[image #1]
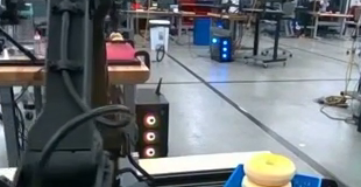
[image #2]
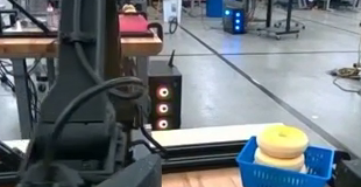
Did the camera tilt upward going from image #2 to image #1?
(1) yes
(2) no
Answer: 1
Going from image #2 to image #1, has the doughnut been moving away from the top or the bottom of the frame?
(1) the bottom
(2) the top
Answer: 2
